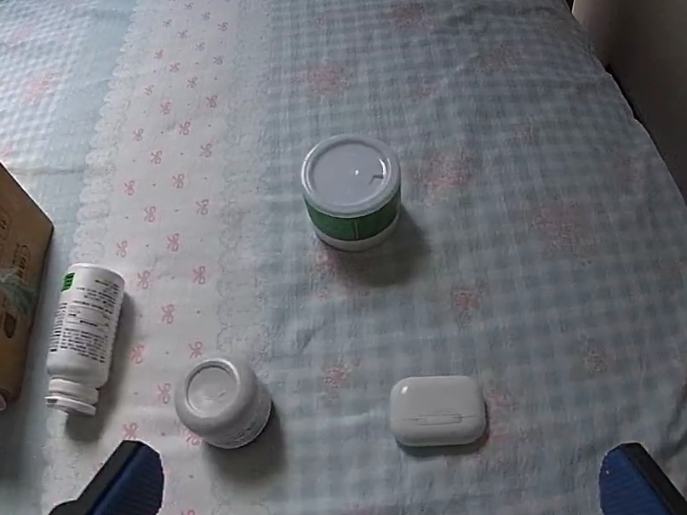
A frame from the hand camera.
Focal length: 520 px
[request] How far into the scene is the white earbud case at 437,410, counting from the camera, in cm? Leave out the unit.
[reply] 31.3
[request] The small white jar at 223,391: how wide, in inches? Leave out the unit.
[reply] 2.3
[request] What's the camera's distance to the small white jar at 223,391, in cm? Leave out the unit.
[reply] 29.9
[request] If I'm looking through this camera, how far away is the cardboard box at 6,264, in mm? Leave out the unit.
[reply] 337
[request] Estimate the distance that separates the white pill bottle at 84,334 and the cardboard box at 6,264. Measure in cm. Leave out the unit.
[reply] 10.4
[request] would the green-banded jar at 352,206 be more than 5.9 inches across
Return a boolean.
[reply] false
